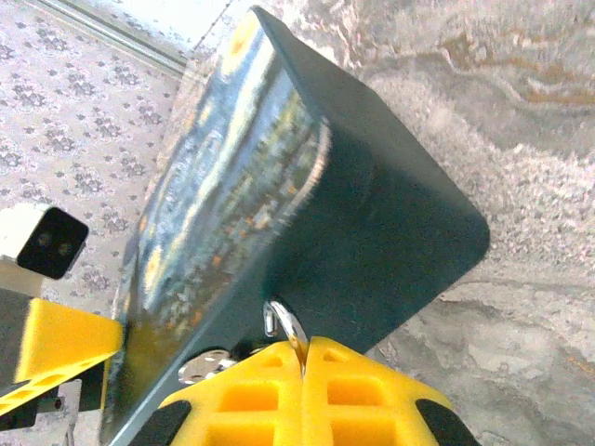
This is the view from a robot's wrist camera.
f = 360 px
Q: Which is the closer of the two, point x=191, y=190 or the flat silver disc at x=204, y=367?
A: the flat silver disc at x=204, y=367
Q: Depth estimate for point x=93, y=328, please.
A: 16.6 cm
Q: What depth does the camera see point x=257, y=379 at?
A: 7.2 cm
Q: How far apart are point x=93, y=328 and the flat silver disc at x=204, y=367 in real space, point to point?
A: 8.1 cm
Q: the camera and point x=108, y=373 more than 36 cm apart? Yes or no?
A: no
